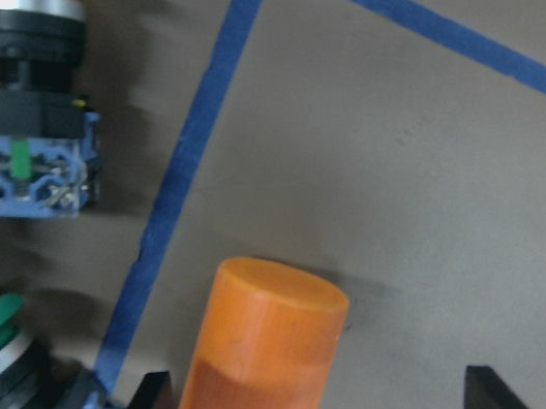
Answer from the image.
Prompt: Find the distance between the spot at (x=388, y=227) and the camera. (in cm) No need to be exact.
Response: 19

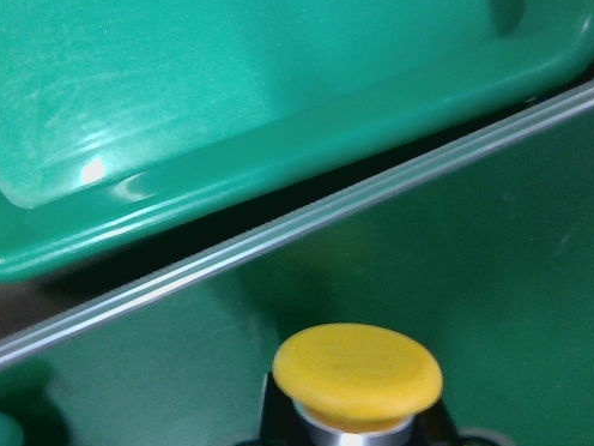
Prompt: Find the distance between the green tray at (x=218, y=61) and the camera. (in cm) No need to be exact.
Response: 21

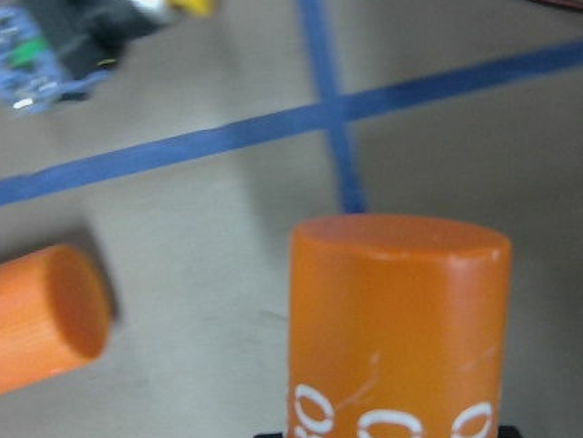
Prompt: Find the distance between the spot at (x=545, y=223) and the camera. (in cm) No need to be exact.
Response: 25

